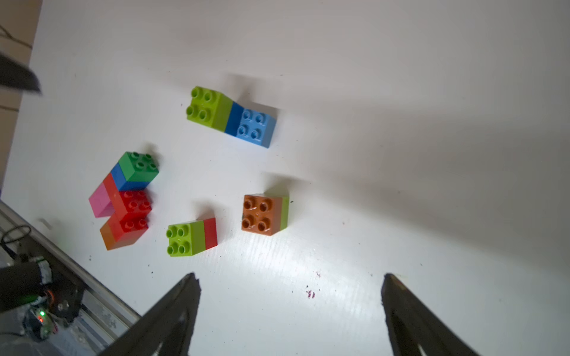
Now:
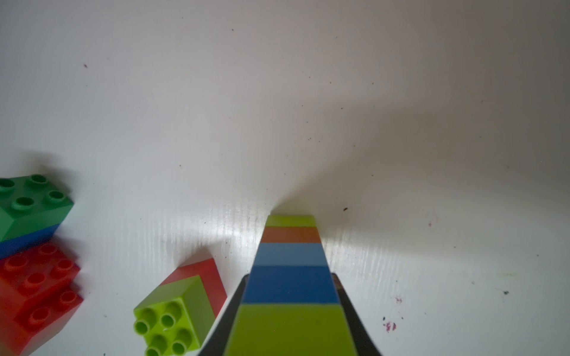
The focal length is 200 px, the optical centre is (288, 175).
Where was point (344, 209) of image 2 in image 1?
[291, 201]
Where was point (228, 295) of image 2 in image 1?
[218, 244]
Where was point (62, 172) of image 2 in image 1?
[158, 155]
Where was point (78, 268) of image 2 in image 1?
[151, 208]
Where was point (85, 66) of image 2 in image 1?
[180, 107]
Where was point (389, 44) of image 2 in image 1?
[328, 110]
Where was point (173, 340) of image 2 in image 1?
[180, 244]
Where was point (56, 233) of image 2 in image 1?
[147, 187]
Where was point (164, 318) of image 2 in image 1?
[179, 230]
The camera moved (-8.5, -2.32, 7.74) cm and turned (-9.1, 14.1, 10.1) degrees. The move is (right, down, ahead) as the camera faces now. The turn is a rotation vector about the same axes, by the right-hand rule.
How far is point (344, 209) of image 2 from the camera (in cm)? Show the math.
Same point in image 1: (291, 201)
Lens distortion: small
With the camera's turn undone = (291, 201) rotated by (9.1, -14.1, -10.1) degrees = (243, 173)
Parallax in x = 243 - 344 = -101 px
Pixels from centre = 243 - 288 = -45 px
Depth = (focal length * move right - pixels from centre * move ahead) / parallax = (200 * (-8.5) - (-45) * 7.74) / (-101) = (-1700 - (-348.3)) / (-101) = -1351.7 / (-101) = 13.4 cm
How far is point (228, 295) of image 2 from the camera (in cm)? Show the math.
Same point in image 1: (218, 244)
Lens distortion: small, but non-square pixels can throw off triangulation
Depth ~ 14.5 cm
